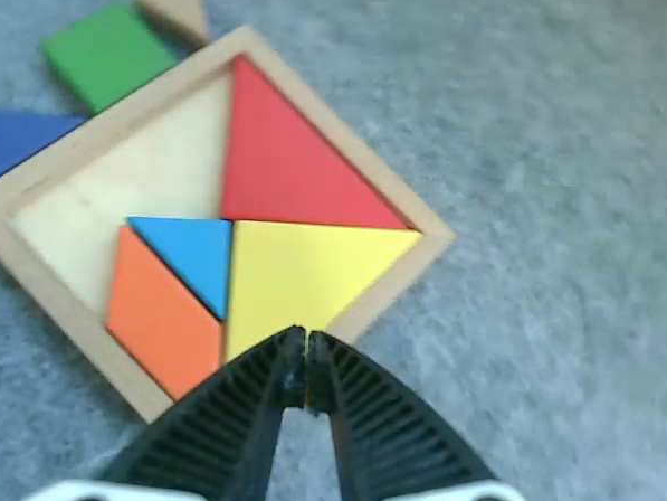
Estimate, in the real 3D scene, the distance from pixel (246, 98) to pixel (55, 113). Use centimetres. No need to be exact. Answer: 7
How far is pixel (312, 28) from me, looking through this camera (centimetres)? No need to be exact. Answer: 21
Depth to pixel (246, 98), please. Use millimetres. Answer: 188
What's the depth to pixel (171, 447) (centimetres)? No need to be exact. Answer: 8
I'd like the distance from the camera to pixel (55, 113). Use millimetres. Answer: 183
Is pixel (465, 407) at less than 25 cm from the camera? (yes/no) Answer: yes
